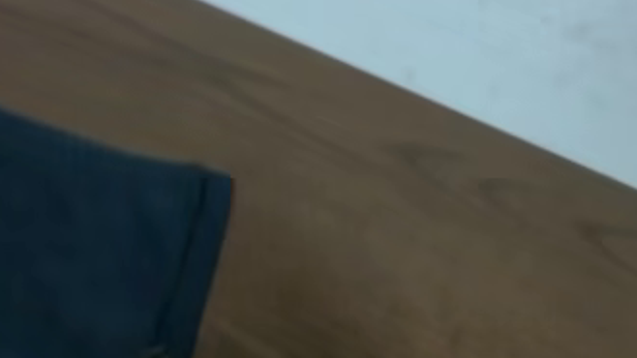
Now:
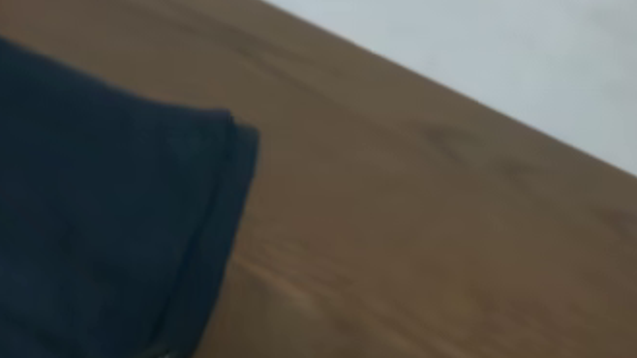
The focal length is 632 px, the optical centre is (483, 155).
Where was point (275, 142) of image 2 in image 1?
[251, 183]
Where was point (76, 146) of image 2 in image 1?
[52, 213]
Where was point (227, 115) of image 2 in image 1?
[199, 168]
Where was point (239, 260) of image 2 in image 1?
[212, 319]
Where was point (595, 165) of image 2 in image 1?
[578, 172]
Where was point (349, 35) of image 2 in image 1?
[329, 50]
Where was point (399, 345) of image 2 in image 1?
out of view
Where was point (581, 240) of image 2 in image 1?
[557, 261]
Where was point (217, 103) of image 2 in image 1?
[193, 145]
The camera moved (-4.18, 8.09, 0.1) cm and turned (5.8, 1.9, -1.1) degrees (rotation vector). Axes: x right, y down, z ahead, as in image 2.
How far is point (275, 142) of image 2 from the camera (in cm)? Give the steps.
Same point in image 1: (251, 183)
Lens distortion: small
Corrected for the turn = (251, 183) rotated by (-5.8, -1.9, 1.1) degrees = (223, 244)
Shift in y = 244 - 142 = 102 px
Pixels from centre = 244 - 155 = 89 px
Depth = (focal length × move down - pixels from centre × move ahead) / shift = (632 × 8.09 - 89 × 0.1) / 102 = (5112.88 - 8.9) / 102 = 5103.98 / 102 = 50.0 cm
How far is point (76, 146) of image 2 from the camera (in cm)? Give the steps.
Same point in image 1: (52, 213)
Lens distortion: small
Corrected for the turn = (52, 213) rotated by (-5.8, -1.9, 1.1) degrees = (12, 272)
Shift in y = 272 - 146 = 126 px
Pixels from centre = 272 - 155 = 117 px
Depth = (focal length × move down - pixels from centre × move ahead) / shift = (632 × 8.09 - 117 × 0.1) / 126 = (5112.88 - 11.7) / 126 = 5101.18 / 126 = 40.5 cm
